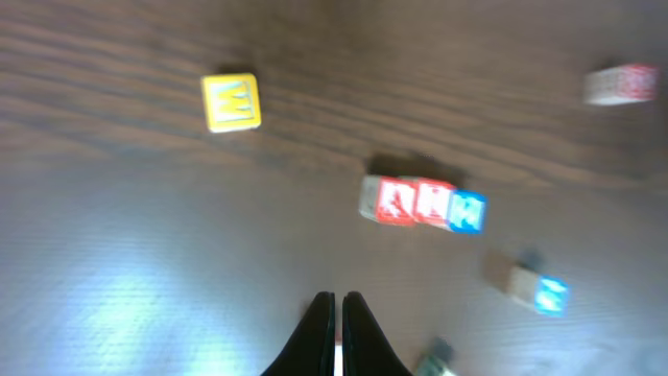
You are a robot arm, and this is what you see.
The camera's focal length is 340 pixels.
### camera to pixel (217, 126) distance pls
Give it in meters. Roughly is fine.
Around 0.20 meters.

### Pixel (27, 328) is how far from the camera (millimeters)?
I'd say 202 millimeters.

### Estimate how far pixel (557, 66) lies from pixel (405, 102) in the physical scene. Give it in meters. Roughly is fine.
About 0.17 meters.

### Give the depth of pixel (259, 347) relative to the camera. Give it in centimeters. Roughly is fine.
Around 25 centimeters.

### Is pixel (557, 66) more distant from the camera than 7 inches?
Yep.

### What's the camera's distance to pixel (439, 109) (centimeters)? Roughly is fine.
Close to 28 centimeters.

